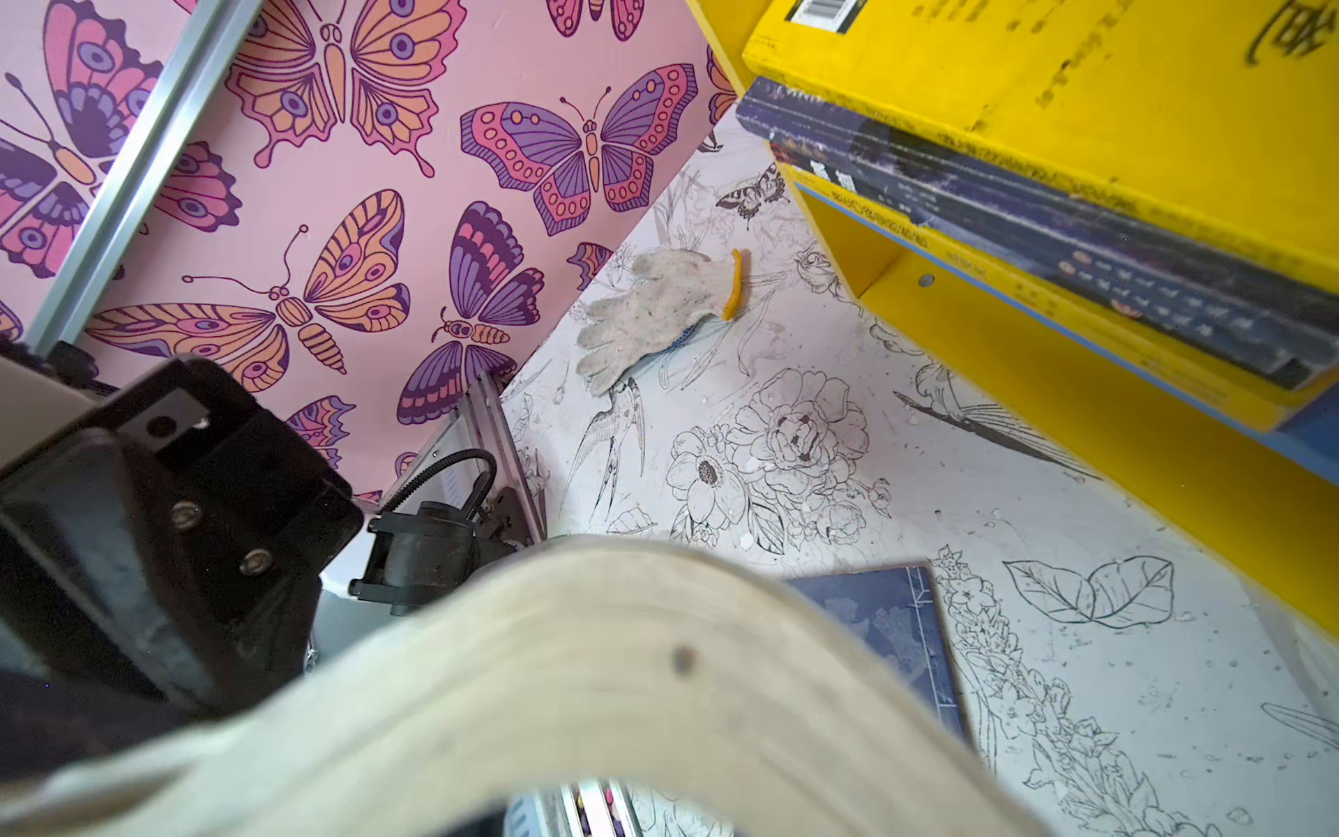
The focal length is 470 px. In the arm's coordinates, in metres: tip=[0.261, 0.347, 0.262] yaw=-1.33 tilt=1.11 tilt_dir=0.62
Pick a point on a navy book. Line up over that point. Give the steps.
Navy book: at (881, 602)
Spot straight below the gripper: (918, 695)
Gap right in the image ≈ -0.008 m
Gap up in the image ≈ 0.046 m
Image right, in the arm's axes = (cos(yaw), sin(yaw)) = (cos(-1.33), sin(-1.33)) = (0.238, -0.971)
Image up, in the arm's axes = (-sin(yaw), cos(yaw)) = (0.971, 0.238)
Move = gap right × image right + gap up × image up = -0.008 × (0.238, -0.971) + 0.046 × (0.971, 0.238) = (0.043, 0.019) m
Target = tip + move = (0.261, 0.347) + (0.043, 0.019) = (0.304, 0.366) m
Distance to move = √(0.043² + 0.019²) = 0.047 m
Lined up before the move (within 0.02 m)? 0.047 ≥ 0.02, so no
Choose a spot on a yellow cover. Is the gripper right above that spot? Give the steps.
Yellow cover: at (1160, 106)
Spot straight below the gripper: (918, 695)
Gap right in the image ≈ 0.121 m
Gap up in the image ≈ 0.110 m
Image right, in the arm's axes = (cos(yaw), sin(yaw)) = (cos(-1.33), sin(-1.33)) = (0.238, -0.971)
Image up, in the arm's axes = (-sin(yaw), cos(yaw)) = (0.971, 0.238)
Move = gap right × image right + gap up × image up = 0.121 × (0.238, -0.971) + 0.110 × (0.971, 0.238) = (0.136, -0.091) m
Target = tip + move = (0.261, 0.347) + (0.136, -0.091) = (0.397, 0.256) m
Distance to move = √(0.136² + (-0.091)²) = 0.164 m
Lined up (within 0.02 m)? 0.164 ≥ 0.02, so no
